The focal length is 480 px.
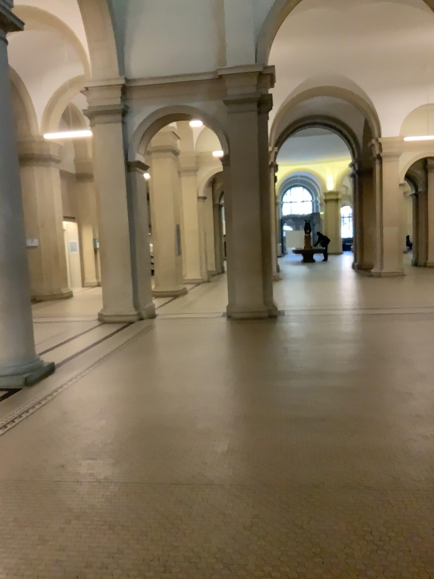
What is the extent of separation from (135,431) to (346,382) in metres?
2.24

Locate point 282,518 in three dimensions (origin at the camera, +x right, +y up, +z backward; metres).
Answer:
(0.37, -1.30, -2.67)

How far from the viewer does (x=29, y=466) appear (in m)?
3.41

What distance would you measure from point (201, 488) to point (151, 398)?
1785 mm

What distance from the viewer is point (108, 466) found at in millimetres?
3357

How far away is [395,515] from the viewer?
266cm

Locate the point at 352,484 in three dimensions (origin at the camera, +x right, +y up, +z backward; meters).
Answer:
(0.85, -1.24, -3.00)

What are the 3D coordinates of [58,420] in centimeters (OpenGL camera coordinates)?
(-138, -120, -424)

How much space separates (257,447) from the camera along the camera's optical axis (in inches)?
140

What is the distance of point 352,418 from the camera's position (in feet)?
13.3

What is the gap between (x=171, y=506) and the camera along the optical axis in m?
2.83

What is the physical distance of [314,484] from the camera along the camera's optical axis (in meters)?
3.01

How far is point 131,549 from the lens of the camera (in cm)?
246

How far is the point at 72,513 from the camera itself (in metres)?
2.80
